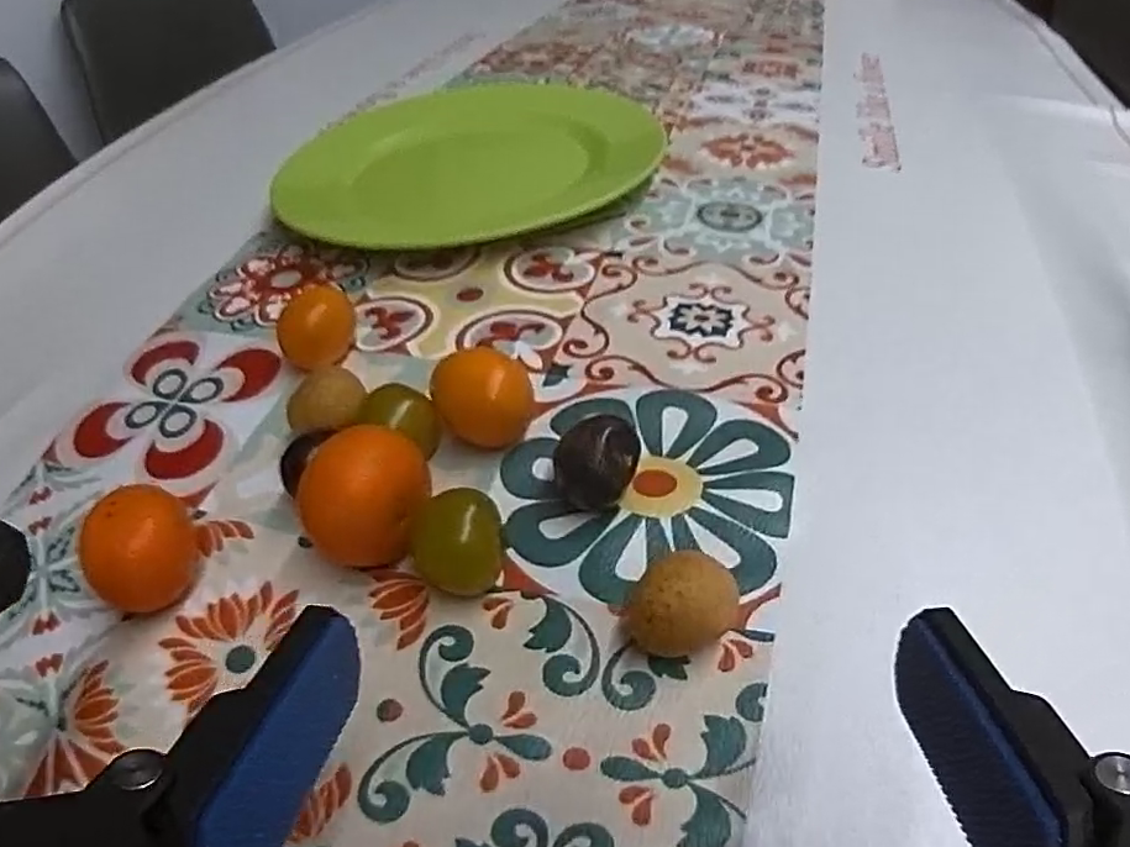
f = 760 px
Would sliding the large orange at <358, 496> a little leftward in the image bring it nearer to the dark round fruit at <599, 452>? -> no
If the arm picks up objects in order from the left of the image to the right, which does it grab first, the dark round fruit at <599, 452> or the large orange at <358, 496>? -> the large orange
